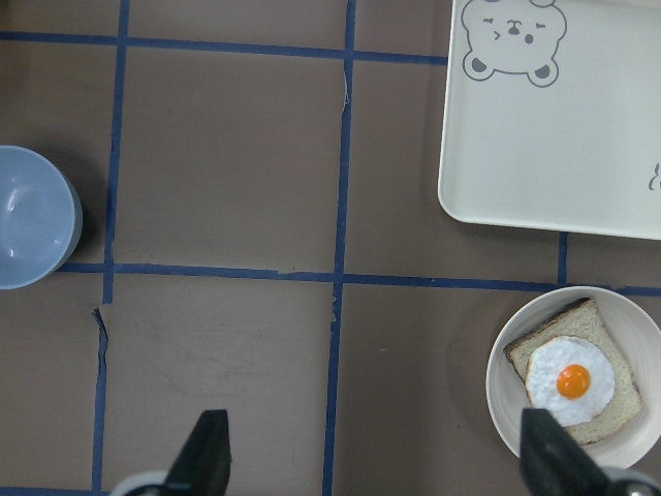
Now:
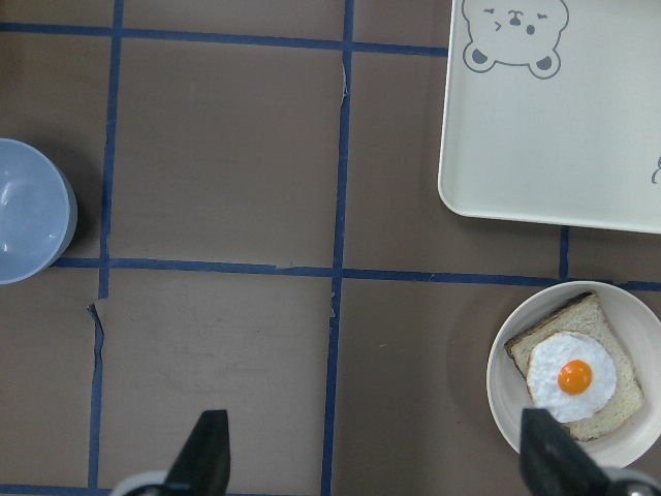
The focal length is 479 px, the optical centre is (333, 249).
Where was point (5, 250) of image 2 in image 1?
[11, 255]
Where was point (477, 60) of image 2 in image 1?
[476, 68]
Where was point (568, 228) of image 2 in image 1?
[567, 234]
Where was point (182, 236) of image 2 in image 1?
[185, 241]
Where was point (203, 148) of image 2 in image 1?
[207, 155]
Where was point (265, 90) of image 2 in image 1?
[268, 98]
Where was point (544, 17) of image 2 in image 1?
[543, 26]
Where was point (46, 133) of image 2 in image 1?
[52, 140]
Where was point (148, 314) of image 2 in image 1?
[151, 319]
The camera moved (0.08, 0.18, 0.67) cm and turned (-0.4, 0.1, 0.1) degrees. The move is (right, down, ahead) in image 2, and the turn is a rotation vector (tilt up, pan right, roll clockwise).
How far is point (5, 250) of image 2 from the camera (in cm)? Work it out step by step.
Same point in image 1: (11, 255)
Lens distortion: small
With the camera's turn undone = (11, 255) rotated by (0.4, -0.1, -0.1) degrees = (10, 252)
Disparity in x = 10 - 5 = 5 px, too small to triangulate
Depth by eye ≈ 47.8 cm
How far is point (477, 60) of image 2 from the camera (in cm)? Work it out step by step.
Same point in image 1: (476, 68)
Lens distortion: small
With the camera's turn undone = (476, 68) rotated by (0.4, -0.1, -0.1) degrees = (475, 64)
Disparity in y = 64 - 60 = 4 px, too small to triangulate
Depth by eye ≈ 50.4 cm
